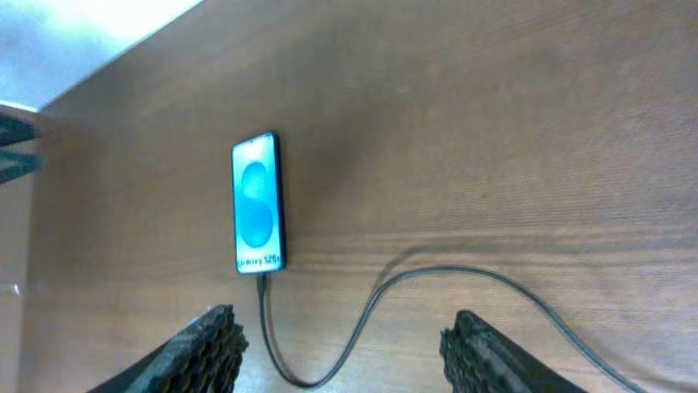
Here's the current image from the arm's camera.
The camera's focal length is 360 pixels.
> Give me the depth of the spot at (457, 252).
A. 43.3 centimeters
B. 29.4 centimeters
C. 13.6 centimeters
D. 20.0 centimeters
B
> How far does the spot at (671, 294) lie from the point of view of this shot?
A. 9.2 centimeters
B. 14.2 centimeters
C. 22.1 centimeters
C
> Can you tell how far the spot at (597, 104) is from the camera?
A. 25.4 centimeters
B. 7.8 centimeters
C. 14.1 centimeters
A
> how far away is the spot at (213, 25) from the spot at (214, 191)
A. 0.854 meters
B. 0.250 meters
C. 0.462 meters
B
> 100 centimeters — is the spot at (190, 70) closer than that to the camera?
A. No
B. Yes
B
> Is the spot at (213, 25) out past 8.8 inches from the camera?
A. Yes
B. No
A
